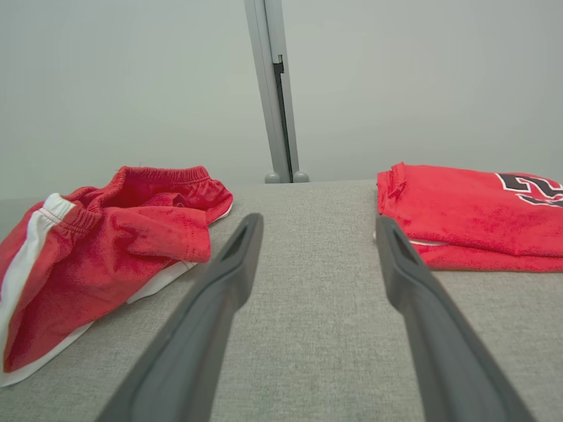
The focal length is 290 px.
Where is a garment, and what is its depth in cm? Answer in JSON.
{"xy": [98, 247], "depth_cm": 19.5}
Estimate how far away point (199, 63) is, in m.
0.568
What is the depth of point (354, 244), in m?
0.271
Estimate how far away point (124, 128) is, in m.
0.651
